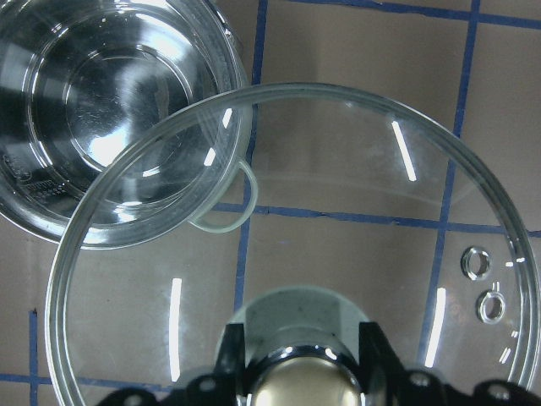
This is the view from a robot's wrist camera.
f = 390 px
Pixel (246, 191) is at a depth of 45.6 centimeters.
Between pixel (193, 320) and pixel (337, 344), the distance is 36.8 centimeters.
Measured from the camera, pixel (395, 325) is 48.4 centimeters away.
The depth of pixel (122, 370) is 48.3 centimeters.
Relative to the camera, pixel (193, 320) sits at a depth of 47.7 centimeters.
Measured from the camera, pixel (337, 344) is 14.2 centimeters away.
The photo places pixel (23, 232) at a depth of 45.5 centimeters.
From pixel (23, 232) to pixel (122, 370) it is 20.4 centimeters.
